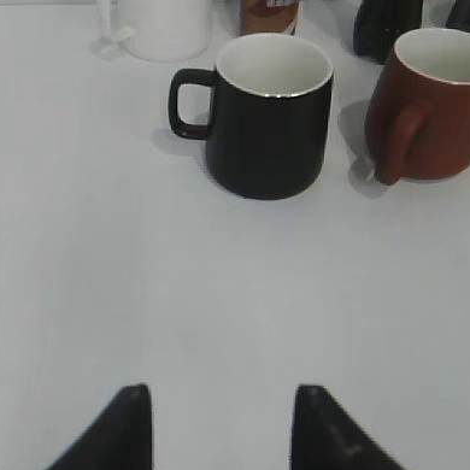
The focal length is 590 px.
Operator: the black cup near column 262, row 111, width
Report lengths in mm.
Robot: 116 mm
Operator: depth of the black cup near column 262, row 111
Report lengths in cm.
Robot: 38.4 cm
